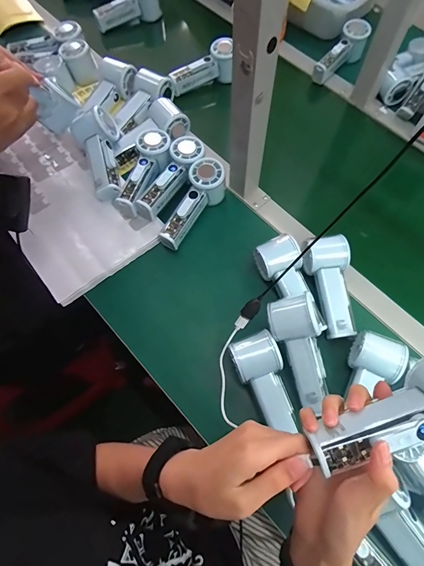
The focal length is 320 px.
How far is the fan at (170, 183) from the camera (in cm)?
52.0
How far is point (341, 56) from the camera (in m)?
0.65
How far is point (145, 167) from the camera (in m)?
0.50
